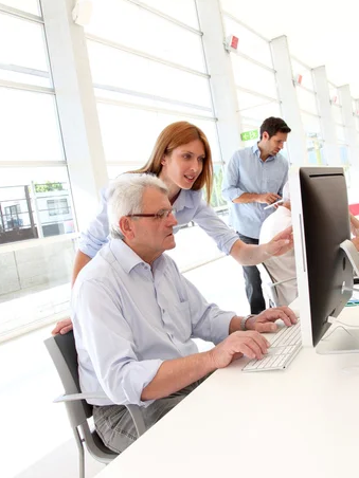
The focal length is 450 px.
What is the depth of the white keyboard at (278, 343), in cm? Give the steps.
Edge pixels: (298, 320), (257, 372)
Physical size ≈ 18.0 cm
Size in pixels = sqrt((298 - 257)^2 + (372 - 320)^2) = 66 px
Depth = focal length * physical size / size in pixels = 450 * 18.0 / 66 = 122.7 cm
